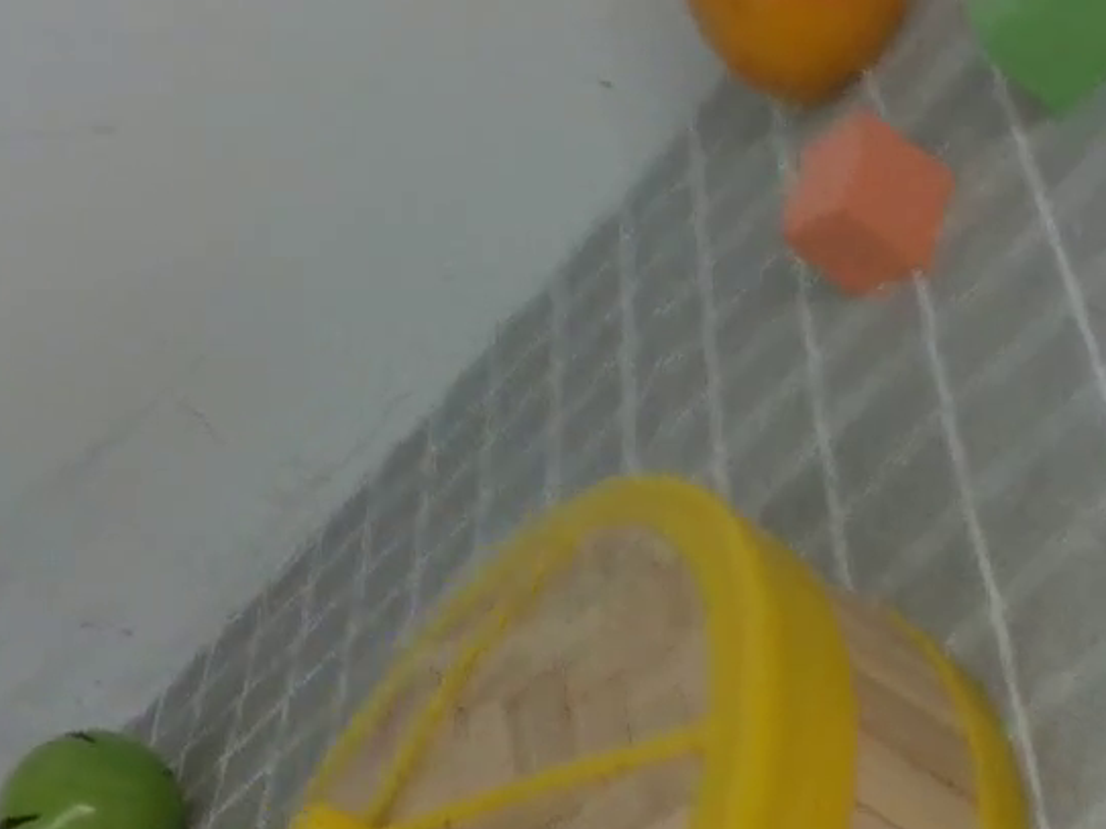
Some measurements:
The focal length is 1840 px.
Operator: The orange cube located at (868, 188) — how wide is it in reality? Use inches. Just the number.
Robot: 2.1
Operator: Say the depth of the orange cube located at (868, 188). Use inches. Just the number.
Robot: 22.2
